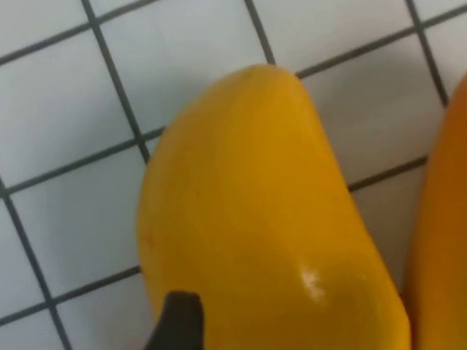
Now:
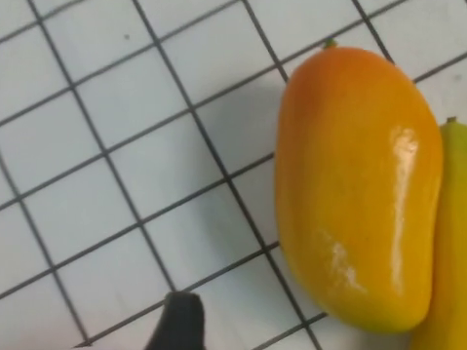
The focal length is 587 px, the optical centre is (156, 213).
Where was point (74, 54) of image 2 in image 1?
out of view
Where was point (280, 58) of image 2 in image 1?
[422, 17]
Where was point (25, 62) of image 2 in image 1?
out of view
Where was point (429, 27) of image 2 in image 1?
out of view
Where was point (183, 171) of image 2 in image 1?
hidden
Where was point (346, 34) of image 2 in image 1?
out of view
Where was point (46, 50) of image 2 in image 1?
out of view
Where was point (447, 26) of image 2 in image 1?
out of view
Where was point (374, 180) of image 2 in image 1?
out of view
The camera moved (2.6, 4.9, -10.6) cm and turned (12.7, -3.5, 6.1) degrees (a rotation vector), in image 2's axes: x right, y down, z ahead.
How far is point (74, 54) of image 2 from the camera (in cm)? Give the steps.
Same point in image 1: out of view, so can't triangulate
Depth by eye: about 30.6 cm
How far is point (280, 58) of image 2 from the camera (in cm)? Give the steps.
Same point in image 1: (422, 17)
Lens distortion: small
Corrected for the turn = (422, 17) rotated by (-12.7, 3.5, -6.1) degrees = (436, 122)
Disparity in x = 436 - 280 = 156 px
Pixels from centre = 436 - 156 = 280 px
Depth = (focal length * move right - pixels from centre * move ahead) / disparity = (587 * 2.6 - 280 * (-10.6)) / 156 = (1526.2 - (-2968)) / 156 = 4494.2 / 156 = 28.8 cm
